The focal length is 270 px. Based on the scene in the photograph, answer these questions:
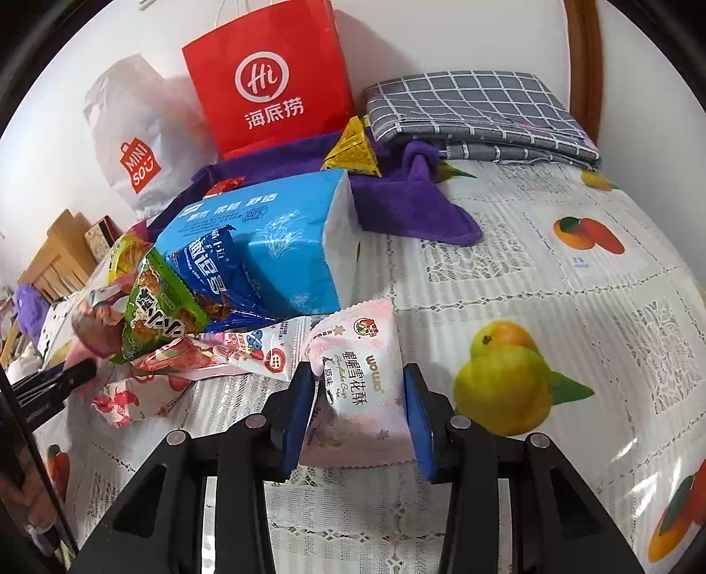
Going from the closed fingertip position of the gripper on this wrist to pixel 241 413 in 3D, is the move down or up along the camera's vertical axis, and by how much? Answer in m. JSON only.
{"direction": "down", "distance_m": 0.023}

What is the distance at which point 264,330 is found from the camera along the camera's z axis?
14.4 cm

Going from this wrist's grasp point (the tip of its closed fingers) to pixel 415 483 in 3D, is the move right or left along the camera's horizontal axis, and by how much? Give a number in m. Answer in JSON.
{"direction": "right", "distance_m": 0.022}

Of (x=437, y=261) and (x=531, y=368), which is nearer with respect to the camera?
(x=531, y=368)

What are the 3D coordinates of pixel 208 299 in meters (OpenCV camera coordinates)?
(-0.089, -0.001, 0.144)

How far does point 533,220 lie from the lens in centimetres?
19.1

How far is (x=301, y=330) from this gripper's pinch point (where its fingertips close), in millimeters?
40

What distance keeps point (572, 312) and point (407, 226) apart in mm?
132

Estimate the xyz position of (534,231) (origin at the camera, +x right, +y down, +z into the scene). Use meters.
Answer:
(0.142, -0.056, 0.182)

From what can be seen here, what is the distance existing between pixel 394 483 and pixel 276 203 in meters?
0.16

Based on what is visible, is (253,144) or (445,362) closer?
(445,362)

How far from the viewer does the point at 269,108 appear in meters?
0.31

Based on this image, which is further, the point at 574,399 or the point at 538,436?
the point at 574,399

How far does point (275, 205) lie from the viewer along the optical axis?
0.478 feet

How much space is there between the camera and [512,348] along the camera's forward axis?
0.12m

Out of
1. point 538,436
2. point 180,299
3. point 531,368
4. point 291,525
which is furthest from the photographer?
point 180,299

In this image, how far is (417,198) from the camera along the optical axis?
18.5cm

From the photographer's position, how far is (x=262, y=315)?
15.0 centimetres

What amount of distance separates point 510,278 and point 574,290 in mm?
48

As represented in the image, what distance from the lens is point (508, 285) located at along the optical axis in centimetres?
15.3

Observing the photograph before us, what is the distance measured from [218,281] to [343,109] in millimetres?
328

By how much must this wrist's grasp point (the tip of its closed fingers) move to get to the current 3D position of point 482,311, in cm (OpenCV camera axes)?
(6.9, -3.0, 1.5)

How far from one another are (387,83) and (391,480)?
1.696 ft

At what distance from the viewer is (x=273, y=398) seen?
3.45 inches

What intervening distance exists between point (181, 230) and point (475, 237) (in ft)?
0.69

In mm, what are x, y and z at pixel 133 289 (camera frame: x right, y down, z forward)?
(-153, -8, 138)

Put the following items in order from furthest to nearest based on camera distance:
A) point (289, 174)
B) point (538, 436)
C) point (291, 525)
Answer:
point (289, 174)
point (291, 525)
point (538, 436)
